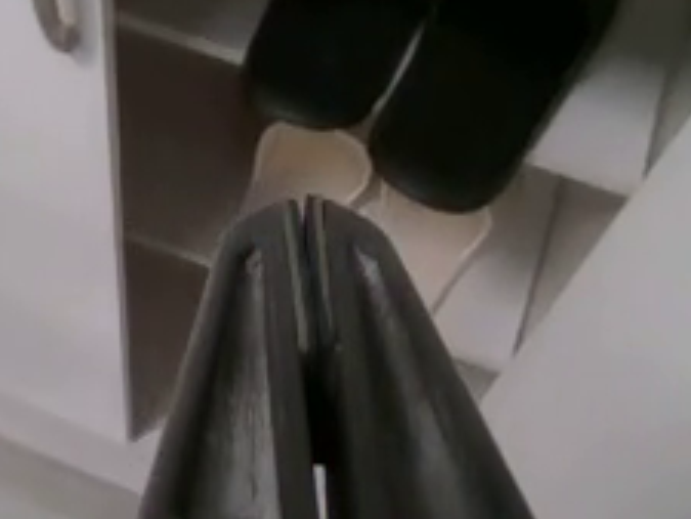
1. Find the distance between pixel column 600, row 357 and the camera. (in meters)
about 0.569 m
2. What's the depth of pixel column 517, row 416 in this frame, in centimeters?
about 67.2 cm
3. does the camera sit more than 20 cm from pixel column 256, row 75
yes
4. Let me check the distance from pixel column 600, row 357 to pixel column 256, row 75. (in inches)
about 9.7 in
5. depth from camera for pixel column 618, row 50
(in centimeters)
about 64.3 cm
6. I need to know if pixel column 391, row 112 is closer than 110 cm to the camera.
yes
